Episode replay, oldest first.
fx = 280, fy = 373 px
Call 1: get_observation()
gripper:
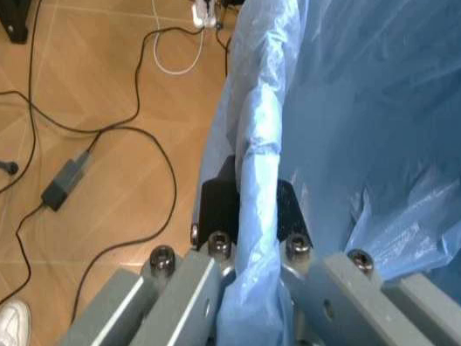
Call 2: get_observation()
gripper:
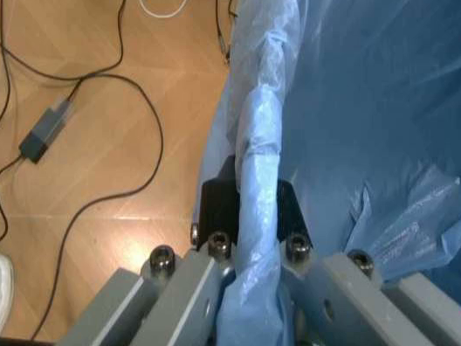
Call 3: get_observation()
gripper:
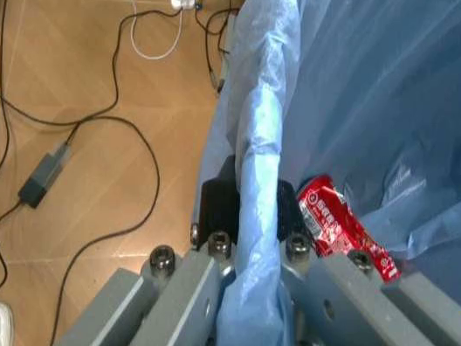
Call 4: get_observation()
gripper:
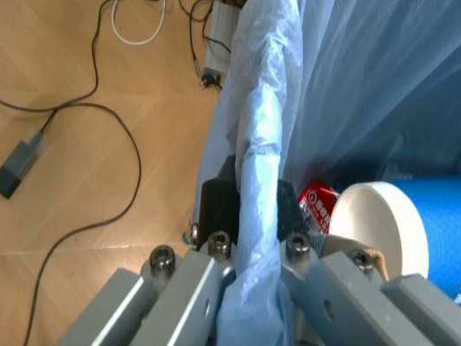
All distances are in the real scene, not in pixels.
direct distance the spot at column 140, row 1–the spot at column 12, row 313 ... 89.9 cm.
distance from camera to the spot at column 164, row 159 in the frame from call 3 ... 96.9 cm.
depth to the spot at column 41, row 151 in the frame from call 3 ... 90.1 cm.
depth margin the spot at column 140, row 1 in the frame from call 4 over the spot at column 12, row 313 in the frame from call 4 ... 37.4 cm.
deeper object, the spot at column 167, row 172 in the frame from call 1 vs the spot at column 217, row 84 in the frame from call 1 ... The spot at column 217, row 84 in the frame from call 1.
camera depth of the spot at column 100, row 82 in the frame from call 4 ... 96.7 cm.
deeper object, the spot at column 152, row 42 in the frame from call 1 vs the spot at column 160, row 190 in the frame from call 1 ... The spot at column 152, row 42 in the frame from call 1.
